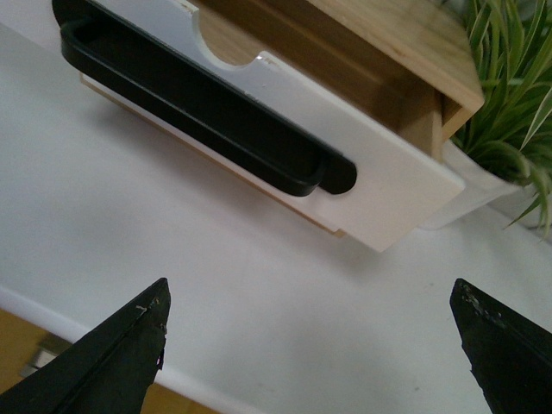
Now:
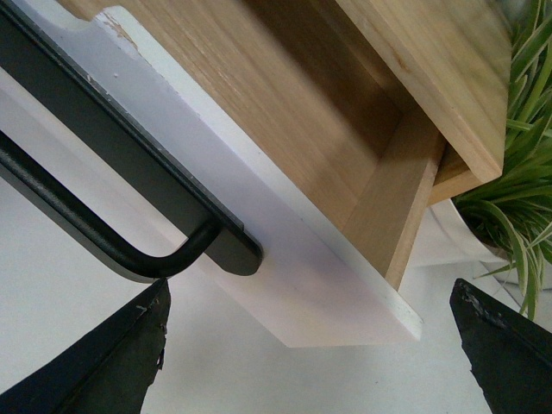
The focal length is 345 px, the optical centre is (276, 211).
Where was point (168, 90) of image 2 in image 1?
[296, 83]
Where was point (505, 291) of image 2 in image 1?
[535, 235]
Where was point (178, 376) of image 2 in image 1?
[295, 326]
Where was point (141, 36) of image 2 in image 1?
[277, 61]
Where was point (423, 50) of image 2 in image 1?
[409, 42]
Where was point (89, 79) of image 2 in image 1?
[245, 93]
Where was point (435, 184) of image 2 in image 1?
[443, 125]
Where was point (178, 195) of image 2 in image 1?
[302, 146]
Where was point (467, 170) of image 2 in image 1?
[460, 108]
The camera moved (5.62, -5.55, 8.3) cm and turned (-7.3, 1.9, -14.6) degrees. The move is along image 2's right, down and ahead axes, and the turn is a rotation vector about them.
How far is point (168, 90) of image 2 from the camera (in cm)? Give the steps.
In image 1: (296, 83)
Lens distortion: small
Corrected for the turn = (296, 83) rotated by (7.3, -1.9, 14.6) degrees = (325, 40)
Parallax in x = 325 − 168 = 157 px
Pixels from centre = 325 − 276 = 49 px
Depth = (focal length × move right − pixels from centre × move ahead) ÷ parallax = (345 × 5.62 − 49 × 8.3) ÷ 157 = (1938.9 − 406.7) ÷ 157 = 1532.2 ÷ 157 = 9.8 cm
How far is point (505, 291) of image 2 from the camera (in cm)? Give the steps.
In image 1: (535, 235)
Lens distortion: small
Corrected for the turn = (535, 235) rotated by (7.3, -1.9, 14.6) degrees = (506, 252)
Parallax in y = 252 − 291 = -39 px
Pixels from centre = 252 − 211 = 41 px
Depth = (focal length × move down − pixels from centre × move ahead) ÷ parallax = (345 × (-5.55) − 41 × 8.3) ÷ (-39) = (-1914.75 − 340.3) ÷ (-39) = -2255.05 ÷ (-39) = 57.8 cm
